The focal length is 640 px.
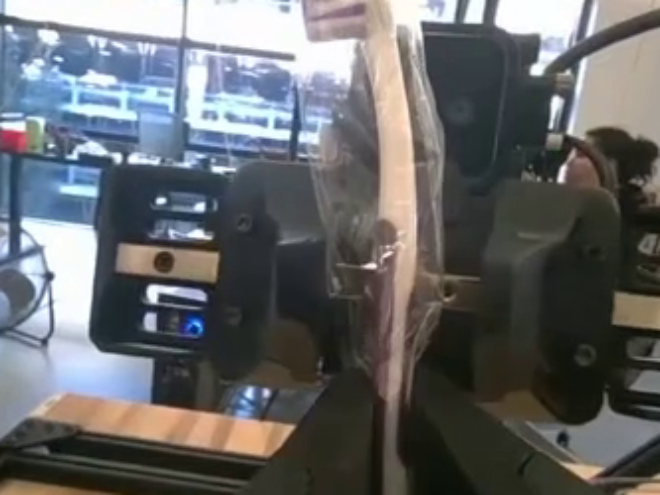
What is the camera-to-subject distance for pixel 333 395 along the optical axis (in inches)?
3.62

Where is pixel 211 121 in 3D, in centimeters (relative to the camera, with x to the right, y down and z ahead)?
(-78.3, -82.7, 428.1)

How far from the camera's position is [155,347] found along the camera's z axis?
191 millimetres

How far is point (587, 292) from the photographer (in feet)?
0.524

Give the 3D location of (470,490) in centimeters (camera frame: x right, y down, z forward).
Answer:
(1.4, 2.5, 6.4)

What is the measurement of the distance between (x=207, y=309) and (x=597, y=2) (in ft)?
15.849

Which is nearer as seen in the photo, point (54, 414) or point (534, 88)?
point (534, 88)

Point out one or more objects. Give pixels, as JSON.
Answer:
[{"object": "wrapped toothbrush", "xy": [371, 171]}]

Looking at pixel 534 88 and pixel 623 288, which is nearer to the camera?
pixel 623 288

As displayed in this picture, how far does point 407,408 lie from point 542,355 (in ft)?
0.260

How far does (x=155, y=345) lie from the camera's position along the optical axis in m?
0.192

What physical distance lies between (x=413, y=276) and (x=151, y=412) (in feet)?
2.341

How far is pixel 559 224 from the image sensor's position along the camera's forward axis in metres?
0.160

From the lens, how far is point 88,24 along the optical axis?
4.276 m

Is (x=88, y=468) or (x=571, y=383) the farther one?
(x=88, y=468)

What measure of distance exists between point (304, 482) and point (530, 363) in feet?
0.348

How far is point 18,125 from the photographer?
375.9 cm

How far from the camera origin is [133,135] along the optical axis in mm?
4310
